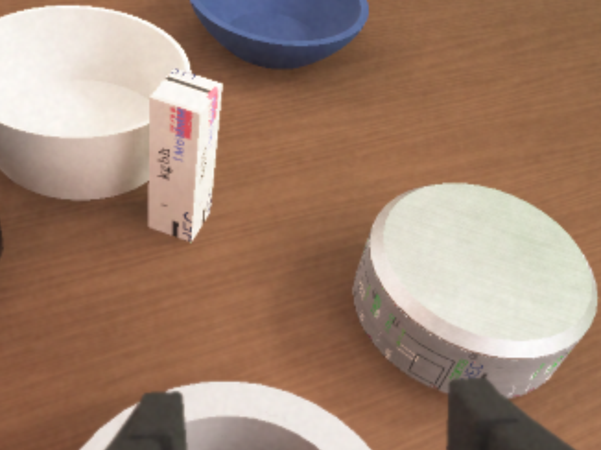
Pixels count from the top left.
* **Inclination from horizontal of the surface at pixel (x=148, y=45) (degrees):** 85
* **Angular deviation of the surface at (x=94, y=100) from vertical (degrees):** 90
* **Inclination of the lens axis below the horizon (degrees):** 44
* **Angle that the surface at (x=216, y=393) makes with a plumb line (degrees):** 90
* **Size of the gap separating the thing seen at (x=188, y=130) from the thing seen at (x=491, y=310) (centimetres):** 6.7
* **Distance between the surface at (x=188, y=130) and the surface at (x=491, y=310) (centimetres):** 12.1
